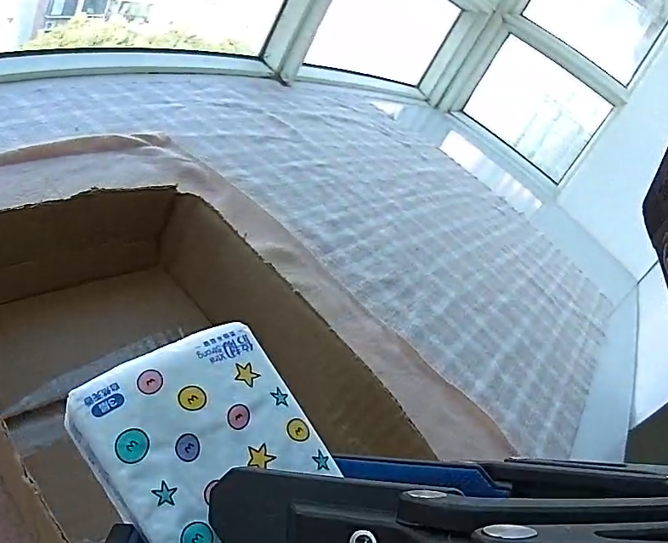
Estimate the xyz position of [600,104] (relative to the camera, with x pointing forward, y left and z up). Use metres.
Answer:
(1.346, -0.783, 0.525)

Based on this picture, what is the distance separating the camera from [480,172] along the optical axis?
109.5 centimetres

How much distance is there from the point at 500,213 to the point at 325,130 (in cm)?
35.0

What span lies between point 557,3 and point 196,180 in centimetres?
138.9

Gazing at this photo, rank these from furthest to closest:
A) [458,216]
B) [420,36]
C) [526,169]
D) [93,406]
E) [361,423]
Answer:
[526,169] > [420,36] > [458,216] > [361,423] > [93,406]

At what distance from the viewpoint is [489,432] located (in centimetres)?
39.0

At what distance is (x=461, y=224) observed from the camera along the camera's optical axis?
750 millimetres

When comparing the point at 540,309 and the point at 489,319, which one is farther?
the point at 540,309

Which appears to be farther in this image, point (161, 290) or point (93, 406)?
point (161, 290)

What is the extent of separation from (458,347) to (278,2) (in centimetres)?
68.9

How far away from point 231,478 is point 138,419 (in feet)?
0.090

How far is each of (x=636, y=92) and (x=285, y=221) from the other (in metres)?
1.260

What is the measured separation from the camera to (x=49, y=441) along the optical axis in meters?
0.213

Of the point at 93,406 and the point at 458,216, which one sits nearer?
the point at 93,406

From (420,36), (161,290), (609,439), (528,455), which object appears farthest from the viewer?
(420,36)

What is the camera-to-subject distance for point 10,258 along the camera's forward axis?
0.251 meters

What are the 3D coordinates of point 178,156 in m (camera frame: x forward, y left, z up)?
(0.490, 0.145, 0.117)

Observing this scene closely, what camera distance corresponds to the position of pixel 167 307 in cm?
32.0

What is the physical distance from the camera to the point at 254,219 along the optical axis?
460 mm

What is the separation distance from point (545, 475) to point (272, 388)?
7.0 centimetres

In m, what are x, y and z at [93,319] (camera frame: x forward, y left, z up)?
(0.282, 0.140, -0.024)

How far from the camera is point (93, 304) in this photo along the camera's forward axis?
29.3 centimetres

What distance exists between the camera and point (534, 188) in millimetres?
1332
